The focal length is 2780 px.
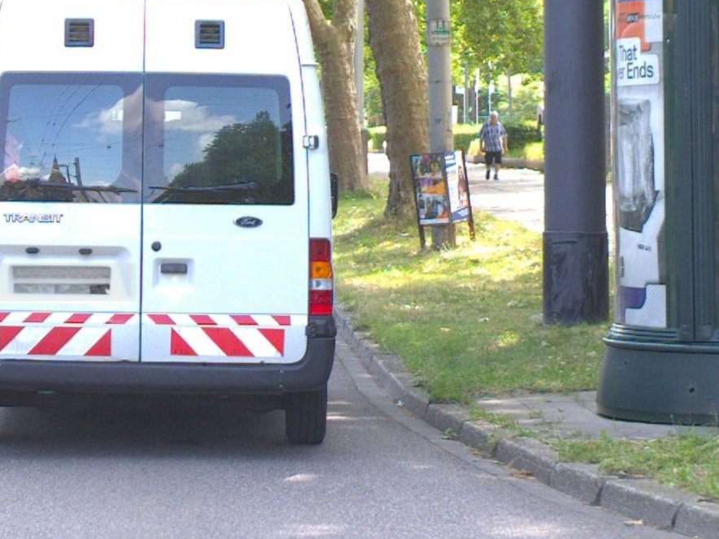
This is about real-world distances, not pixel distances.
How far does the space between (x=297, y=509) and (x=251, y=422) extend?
1.60 meters

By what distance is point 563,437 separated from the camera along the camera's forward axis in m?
14.3

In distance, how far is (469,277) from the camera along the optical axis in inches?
1162

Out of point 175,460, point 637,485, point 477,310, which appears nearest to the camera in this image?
point 637,485

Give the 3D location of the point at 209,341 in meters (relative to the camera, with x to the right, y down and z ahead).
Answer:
(-0.71, 0.34, 13.08)

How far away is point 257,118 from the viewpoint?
612 inches

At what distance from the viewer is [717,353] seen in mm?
14320

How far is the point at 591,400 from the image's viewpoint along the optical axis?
16265mm

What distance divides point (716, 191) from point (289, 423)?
2.52 meters

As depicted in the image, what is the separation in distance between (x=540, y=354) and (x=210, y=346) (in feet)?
22.1

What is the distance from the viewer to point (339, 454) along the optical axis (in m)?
13.8

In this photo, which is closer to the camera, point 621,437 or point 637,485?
point 637,485

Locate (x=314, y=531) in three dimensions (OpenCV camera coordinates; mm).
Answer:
(-183, 1044, 11216)

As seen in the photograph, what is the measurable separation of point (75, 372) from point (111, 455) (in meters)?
0.95

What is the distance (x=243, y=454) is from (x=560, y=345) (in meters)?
6.38

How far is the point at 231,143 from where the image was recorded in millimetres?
15764

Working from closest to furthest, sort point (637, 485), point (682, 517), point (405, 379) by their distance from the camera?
point (682, 517) < point (637, 485) < point (405, 379)

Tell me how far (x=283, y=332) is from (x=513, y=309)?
11535mm

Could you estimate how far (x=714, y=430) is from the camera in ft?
46.5

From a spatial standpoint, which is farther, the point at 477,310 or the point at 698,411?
the point at 477,310

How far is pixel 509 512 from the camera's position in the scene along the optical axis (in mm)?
12000

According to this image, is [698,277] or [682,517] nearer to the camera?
[682,517]

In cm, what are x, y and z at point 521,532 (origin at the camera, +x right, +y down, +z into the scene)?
(65, 105, 1124)
